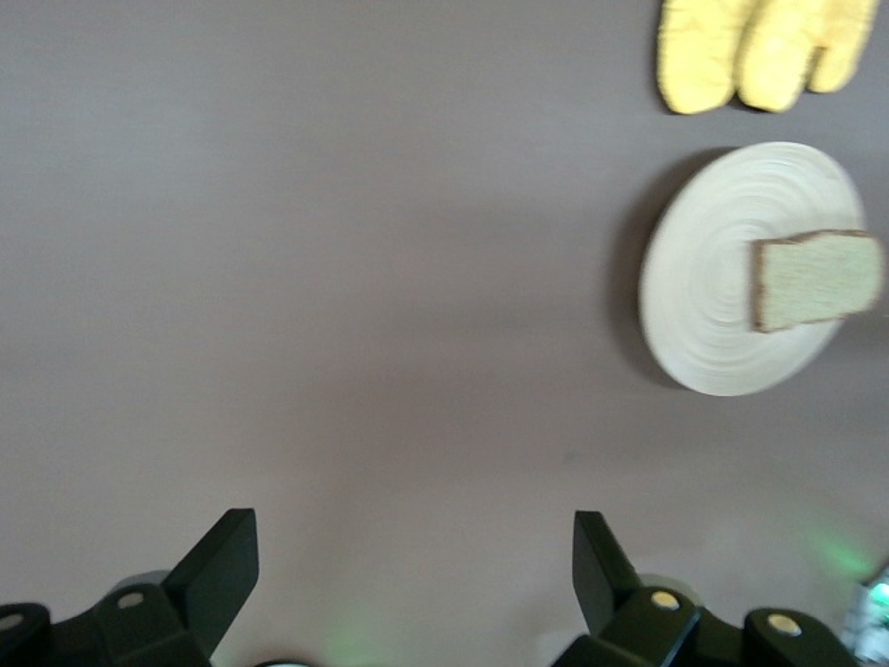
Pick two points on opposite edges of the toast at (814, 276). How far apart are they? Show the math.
Real size ~ 11.3 cm
Edges: (808, 232), (822, 321)
Apparent size = sqrt((822 - 808)**2 + (321 - 232)**2) = 90 px
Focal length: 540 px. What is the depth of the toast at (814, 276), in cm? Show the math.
Depth = focal length * real size / apparent size = 540 * 11.3 / 90 = 67.8 cm
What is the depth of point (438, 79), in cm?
52.3
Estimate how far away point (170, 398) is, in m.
0.550
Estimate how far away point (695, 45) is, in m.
0.554
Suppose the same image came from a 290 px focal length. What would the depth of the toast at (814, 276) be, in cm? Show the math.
Depth = focal length * real size / apparent size = 290 * 11.3 / 90 = 36.4 cm
